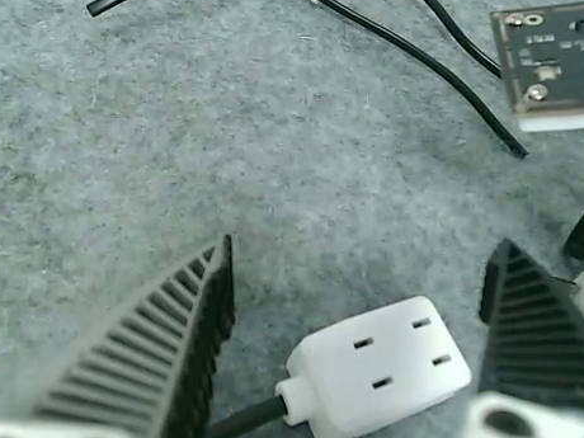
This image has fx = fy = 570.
**Question:** How long is the socket seen at (376, 367), as best you can tell in millimeters? Roughly is fine. Don't use digits.
**Answer:** fifty-six millimetres

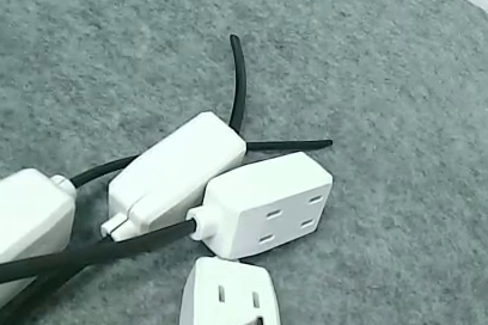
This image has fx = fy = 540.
**Question:** How long is the three-way socket seen at (266, 202), as best you can tell in millimeters? Roughly is fine. Don't use digits.
**Answer:** fifty-three millimetres

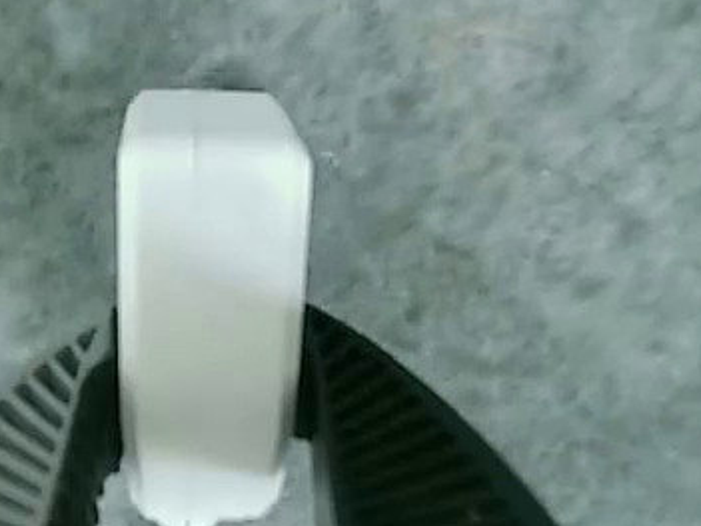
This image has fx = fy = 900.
**Question:** How long is the white block seen at (216, 267), as best you can tell in millimeters? Roughly is fine. Don't use digits.
**Answer:** fifty-five millimetres

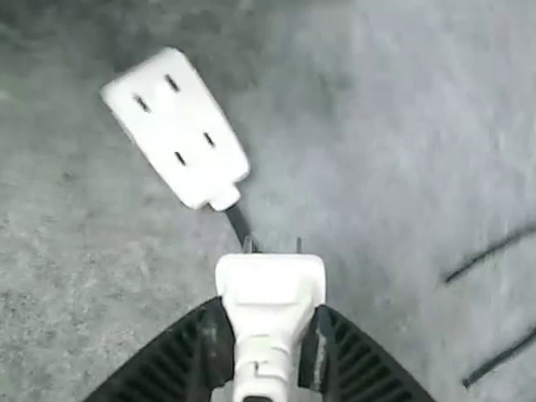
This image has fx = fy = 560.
**Question:** How long is the white outlet block seen at (177, 125), as best you can tell in millimeters? Roughly is fine. Don't use digits.
**Answer:** fifty-nine millimetres

